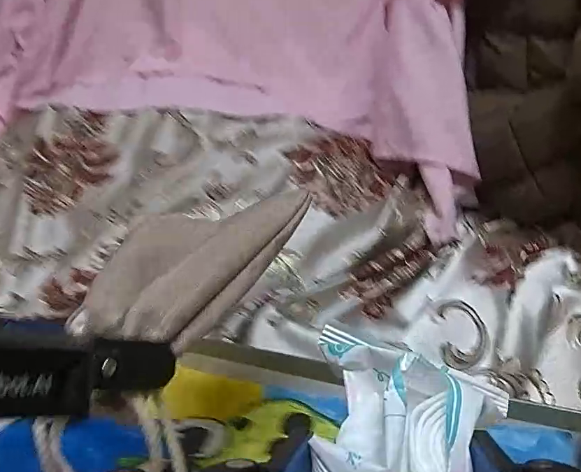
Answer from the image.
Operator: Distance of pixel (165, 249) from the lens (centimetres)?
Robot: 23.1 centimetres
Operator: What's the depth of pixel (207, 447) in this frame (centimetres)?
Robot: 32.9 centimetres
Operator: Quick one: how much further out is pixel (383, 136) than pixel (259, 354) (centimetres)?
Robot: 27.1 centimetres
